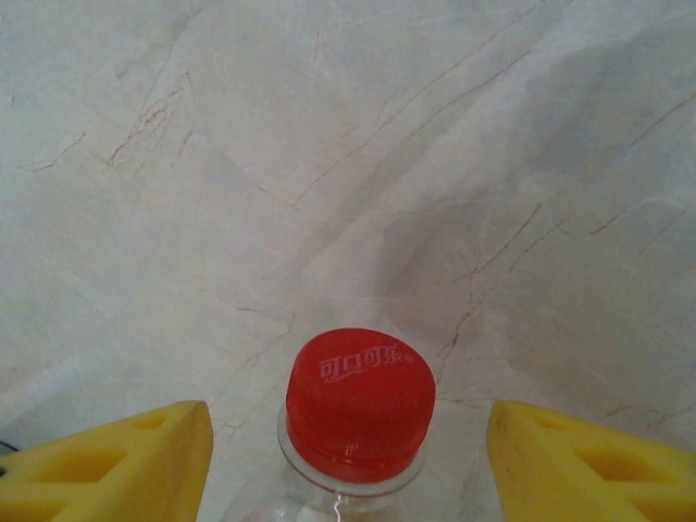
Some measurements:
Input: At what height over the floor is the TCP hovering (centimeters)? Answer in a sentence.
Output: The tips are 3.2 centimeters up.
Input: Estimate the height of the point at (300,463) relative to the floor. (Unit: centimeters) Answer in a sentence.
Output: Its height is 4.6 centimeters.
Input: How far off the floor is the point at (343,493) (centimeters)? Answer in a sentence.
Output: Its height is 4.6 centimeters.
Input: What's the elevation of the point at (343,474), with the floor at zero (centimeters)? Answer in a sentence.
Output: Its height is 4.6 centimeters.
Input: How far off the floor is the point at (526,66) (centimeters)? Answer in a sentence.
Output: It's 0.0 centimeters up.
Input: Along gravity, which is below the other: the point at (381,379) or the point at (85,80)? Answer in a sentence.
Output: The point at (85,80) is lower.
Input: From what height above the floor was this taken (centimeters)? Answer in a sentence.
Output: The camera is at 9.9 centimeters.
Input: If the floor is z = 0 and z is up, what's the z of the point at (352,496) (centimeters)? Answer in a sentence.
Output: It's 4.5 centimeters up.
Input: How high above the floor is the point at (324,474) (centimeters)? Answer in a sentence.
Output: It's 4.6 centimeters up.
